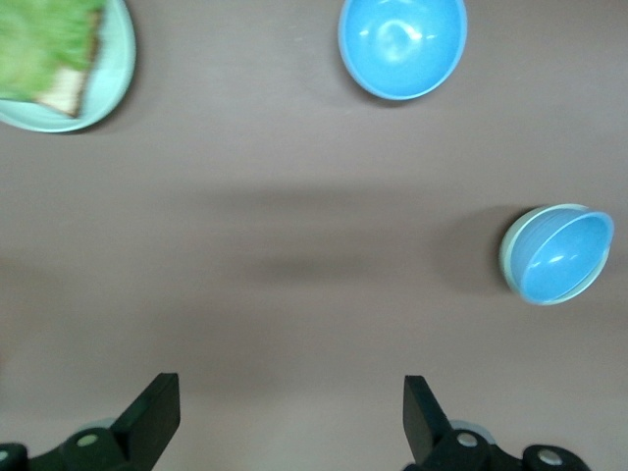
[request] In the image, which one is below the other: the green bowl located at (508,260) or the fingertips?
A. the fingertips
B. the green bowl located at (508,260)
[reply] A
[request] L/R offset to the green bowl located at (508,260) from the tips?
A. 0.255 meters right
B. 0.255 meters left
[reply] A
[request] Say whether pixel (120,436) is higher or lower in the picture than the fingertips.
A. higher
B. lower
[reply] B
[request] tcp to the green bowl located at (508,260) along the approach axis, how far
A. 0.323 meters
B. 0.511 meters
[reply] A
